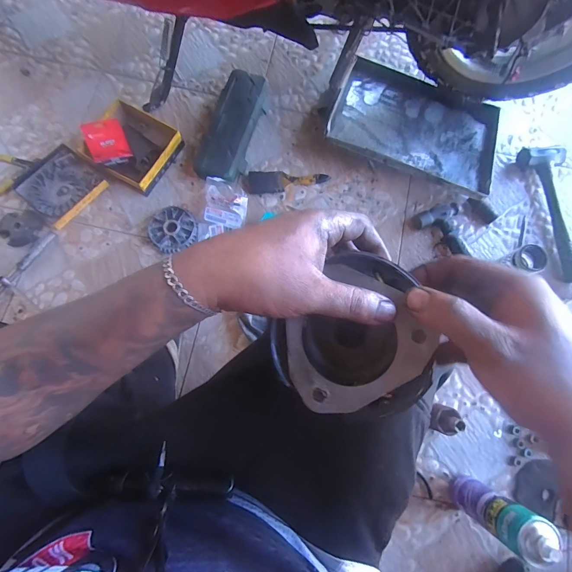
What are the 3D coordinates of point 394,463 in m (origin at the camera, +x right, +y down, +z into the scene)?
(0.094, 0.154, 0.301)

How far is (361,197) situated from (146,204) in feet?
1.640

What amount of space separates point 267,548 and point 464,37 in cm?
87.1

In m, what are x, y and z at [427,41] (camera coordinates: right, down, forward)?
(0.276, -0.478, 0.675)

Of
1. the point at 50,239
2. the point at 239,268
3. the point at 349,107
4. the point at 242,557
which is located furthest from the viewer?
the point at 349,107

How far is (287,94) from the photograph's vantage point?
86.9 cm

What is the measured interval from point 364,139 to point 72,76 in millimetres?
724

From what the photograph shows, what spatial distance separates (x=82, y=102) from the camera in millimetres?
830

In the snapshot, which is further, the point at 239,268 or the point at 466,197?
the point at 466,197

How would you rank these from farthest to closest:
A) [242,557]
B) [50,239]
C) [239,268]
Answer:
1. [50,239]
2. [242,557]
3. [239,268]

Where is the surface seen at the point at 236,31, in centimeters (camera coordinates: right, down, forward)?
(-13.1, -66.8, 90.7)

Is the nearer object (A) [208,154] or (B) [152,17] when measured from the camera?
(A) [208,154]

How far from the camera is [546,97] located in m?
0.915

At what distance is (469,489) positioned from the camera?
0.630 metres

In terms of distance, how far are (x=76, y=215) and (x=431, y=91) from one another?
3.010ft

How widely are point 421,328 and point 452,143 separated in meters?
0.784

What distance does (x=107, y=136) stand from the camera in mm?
761

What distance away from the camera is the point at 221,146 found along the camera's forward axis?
2.525 ft

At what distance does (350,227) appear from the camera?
0.239 m

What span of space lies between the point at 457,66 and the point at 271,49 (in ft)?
1.495

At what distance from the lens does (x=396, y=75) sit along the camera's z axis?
2.978 ft

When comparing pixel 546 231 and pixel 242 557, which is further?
pixel 546 231

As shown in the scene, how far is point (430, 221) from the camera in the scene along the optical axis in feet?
2.543
